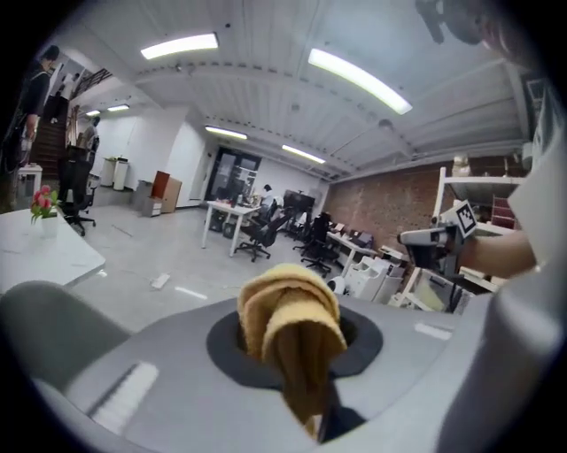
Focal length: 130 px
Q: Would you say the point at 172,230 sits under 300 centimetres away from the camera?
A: Yes
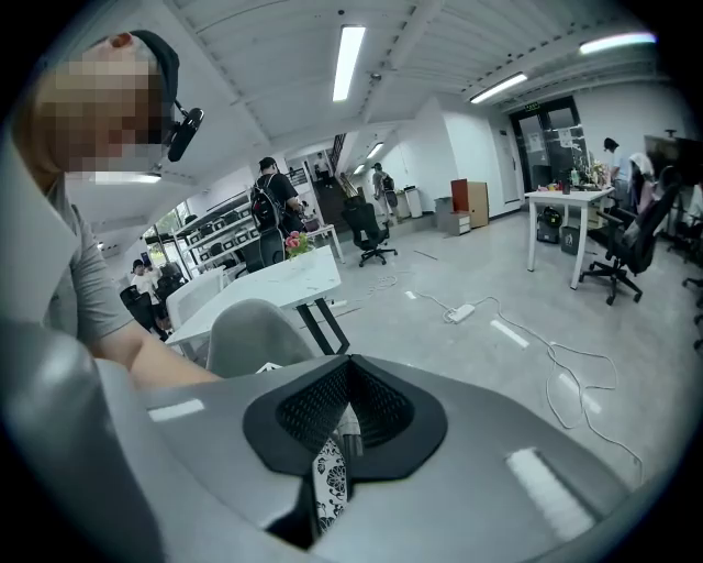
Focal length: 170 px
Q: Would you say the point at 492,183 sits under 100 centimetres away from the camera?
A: No
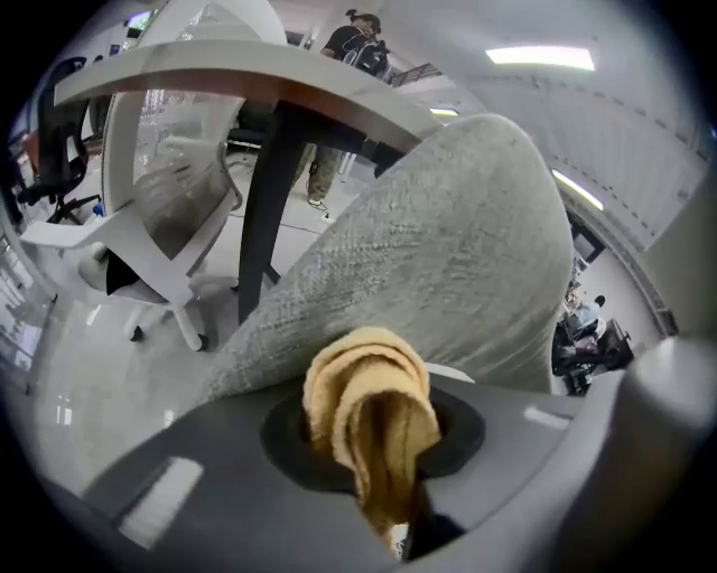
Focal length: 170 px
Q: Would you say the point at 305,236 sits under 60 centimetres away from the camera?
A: No
